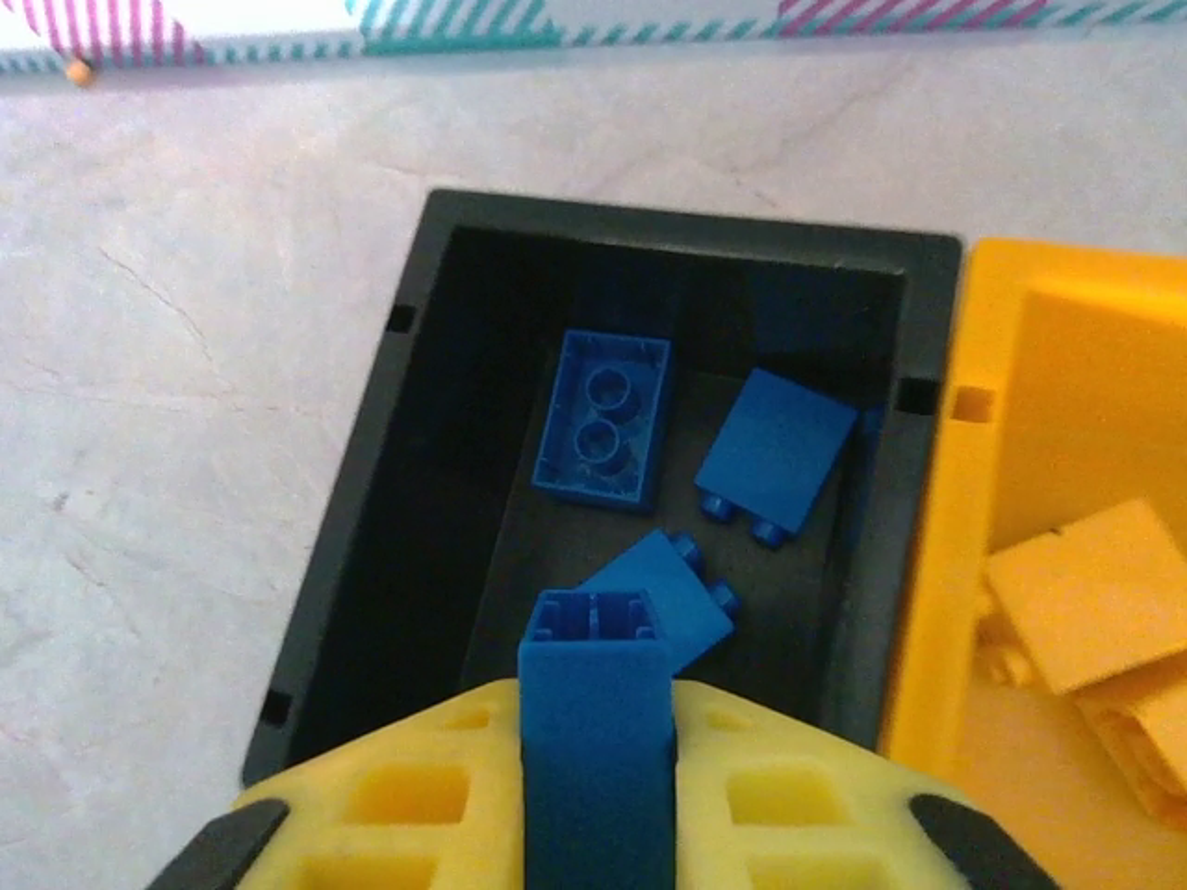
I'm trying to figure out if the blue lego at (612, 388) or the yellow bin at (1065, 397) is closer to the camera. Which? yellow bin
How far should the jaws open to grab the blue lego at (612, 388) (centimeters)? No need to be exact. 3
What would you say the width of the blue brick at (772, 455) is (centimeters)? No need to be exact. 3
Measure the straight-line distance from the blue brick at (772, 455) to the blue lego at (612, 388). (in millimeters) 50
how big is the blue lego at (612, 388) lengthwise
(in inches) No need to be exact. 2
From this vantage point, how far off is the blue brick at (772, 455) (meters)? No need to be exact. 0.20
